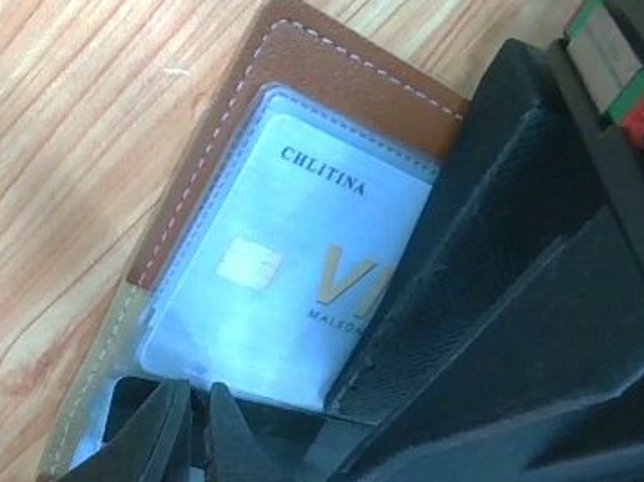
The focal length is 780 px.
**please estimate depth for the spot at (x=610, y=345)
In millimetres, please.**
Depth: 90 millimetres.

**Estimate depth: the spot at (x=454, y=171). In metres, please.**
Somewhere near 0.141 metres.

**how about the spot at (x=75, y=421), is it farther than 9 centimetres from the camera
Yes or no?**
yes

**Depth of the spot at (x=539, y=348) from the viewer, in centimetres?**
10.1 centimetres, roughly.

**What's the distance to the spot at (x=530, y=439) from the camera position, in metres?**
The spot at (x=530, y=439) sits about 0.124 metres away.

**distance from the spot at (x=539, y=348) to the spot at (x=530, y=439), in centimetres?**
Around 2.9 centimetres, point to point.

